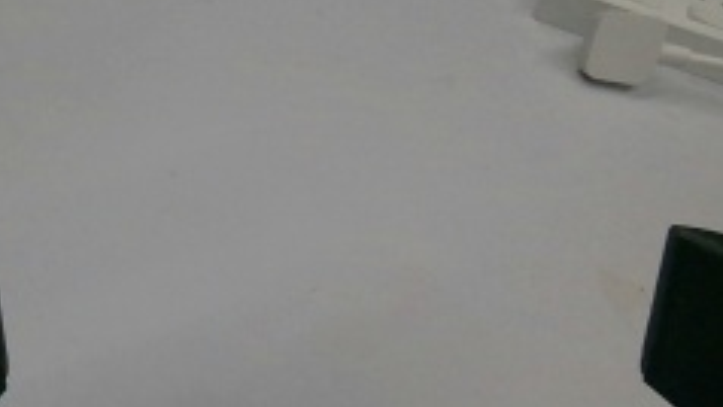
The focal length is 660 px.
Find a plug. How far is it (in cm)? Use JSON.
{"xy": [627, 41], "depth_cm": 34.9}
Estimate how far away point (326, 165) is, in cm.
29.4
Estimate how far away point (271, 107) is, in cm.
31.5
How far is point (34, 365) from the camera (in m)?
0.214
